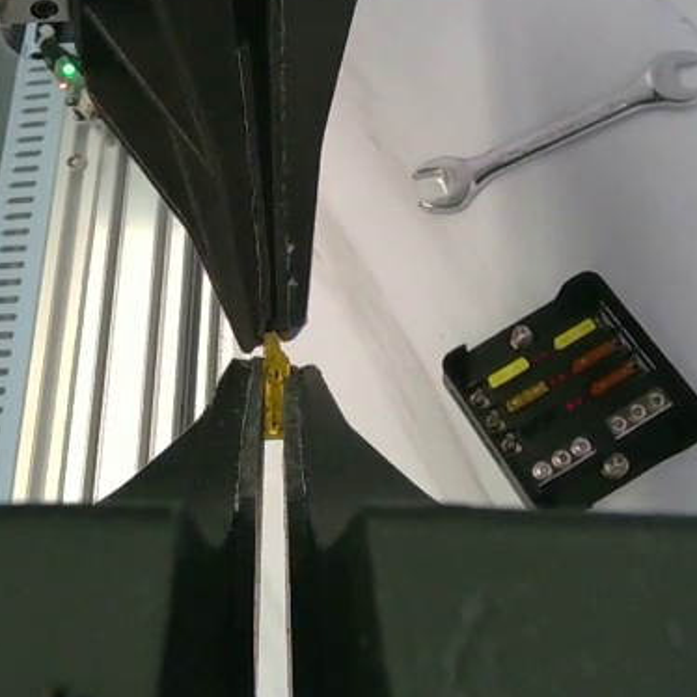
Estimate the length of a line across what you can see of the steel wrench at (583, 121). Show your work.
Actual size ≈ 14.4 cm
Opposite edges: (440, 186), (680, 79)
Apparent size = √((680 - 440)² + (186 - 79)²) = 263 px
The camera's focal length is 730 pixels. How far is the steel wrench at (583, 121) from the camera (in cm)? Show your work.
Depth = focal length × actual size / apparent size = 730 × 14.4 / 263 = 40.0 cm
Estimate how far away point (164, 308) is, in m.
0.413
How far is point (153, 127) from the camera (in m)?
0.155
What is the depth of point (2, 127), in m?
0.486
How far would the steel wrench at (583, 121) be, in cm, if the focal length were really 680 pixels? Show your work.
Depth = focal length × actual size / apparent size = 680 × 14.4 / 263 = 37.2 cm
